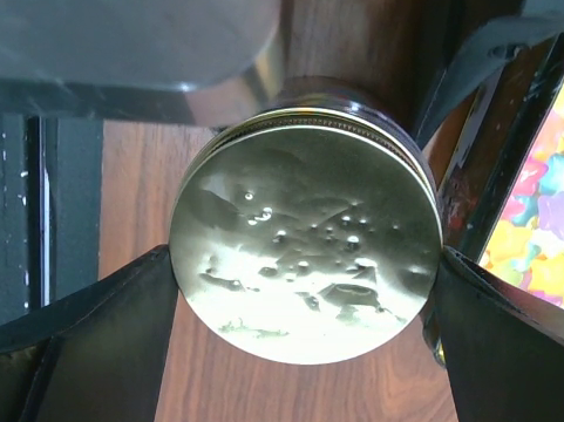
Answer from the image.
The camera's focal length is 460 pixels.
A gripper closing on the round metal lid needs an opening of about 79 millimetres.
